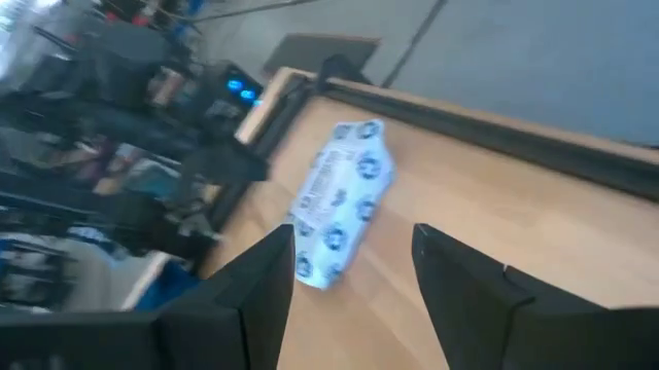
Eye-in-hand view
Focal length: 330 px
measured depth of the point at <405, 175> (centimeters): 36.9
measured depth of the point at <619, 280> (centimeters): 21.2
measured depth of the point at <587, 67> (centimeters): 111.0
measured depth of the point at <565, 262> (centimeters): 23.5
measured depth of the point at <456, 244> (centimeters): 8.6
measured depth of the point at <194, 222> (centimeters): 62.1
